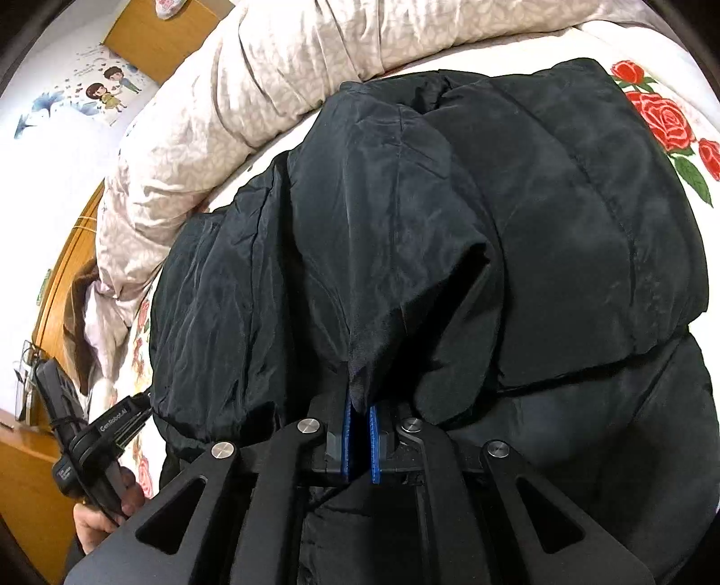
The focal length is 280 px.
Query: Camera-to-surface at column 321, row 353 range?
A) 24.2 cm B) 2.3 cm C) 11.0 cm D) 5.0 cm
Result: C) 11.0 cm
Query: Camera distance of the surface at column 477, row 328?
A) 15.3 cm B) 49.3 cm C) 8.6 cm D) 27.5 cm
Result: C) 8.6 cm
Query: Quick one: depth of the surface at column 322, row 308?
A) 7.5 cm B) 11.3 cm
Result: B) 11.3 cm
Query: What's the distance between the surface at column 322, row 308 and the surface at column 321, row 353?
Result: 1.9 cm.
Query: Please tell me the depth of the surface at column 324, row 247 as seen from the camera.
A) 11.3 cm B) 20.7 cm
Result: A) 11.3 cm
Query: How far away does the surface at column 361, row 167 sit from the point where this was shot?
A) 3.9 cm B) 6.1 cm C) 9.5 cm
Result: C) 9.5 cm
